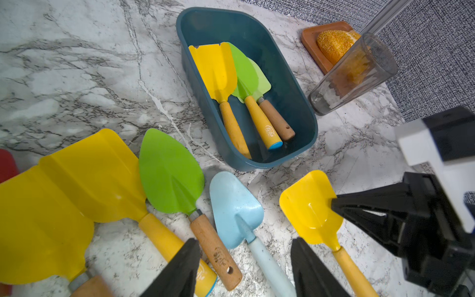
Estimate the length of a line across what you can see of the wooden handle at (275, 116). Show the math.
Physical size ≈ 8.2 cm
Opposite edges: (263, 99), (290, 139)
Size in pixels = √((290 - 263)² + (139 - 99)²) = 48 px
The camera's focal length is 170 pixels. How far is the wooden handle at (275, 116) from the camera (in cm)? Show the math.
Distance from the camera = focal length × physical size / size in pixels = 170 × 8.2 / 48 = 29.0 cm
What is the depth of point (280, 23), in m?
0.432
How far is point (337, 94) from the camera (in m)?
0.317
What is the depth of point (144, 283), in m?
0.172
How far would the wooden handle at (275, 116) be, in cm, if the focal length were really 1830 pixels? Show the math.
Distance from the camera = focal length × physical size / size in pixels = 1830 × 8.2 / 48 = 312.6 cm
